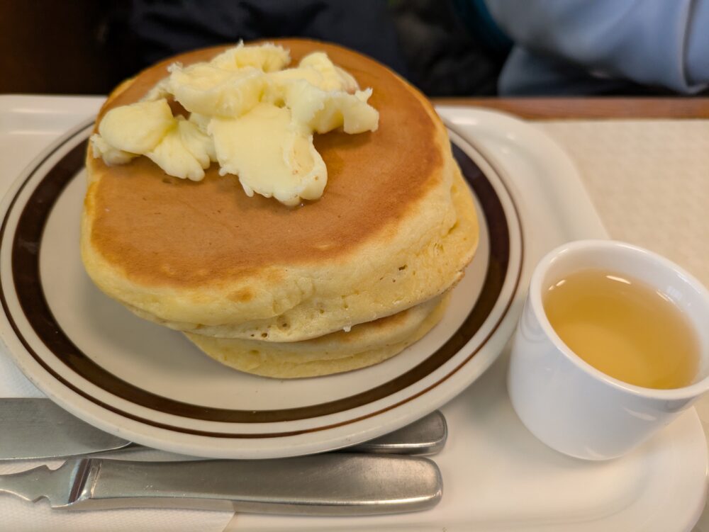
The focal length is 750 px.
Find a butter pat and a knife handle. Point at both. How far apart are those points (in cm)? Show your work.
Butter pat: pixel (242, 120), depth ~ 25.2 cm
Knife handle: pixel (266, 484), depth ~ 23.6 cm
Gap in the image plane ~ 11.8 cm
Depth gap = 25.2 - 23.6 = 1.6 cm
Straight-line distance = sqrt(gap in the image plane**2 + depth gap**2) = sqrt(11.8**2 + 1.6**2) = 11.9 cm
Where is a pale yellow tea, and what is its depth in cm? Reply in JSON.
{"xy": [623, 329], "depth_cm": 25.1}
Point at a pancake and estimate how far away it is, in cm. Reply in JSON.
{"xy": [277, 241], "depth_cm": 23.8}
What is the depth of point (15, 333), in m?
0.248
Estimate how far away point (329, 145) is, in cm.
26.5
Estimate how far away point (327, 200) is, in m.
0.248
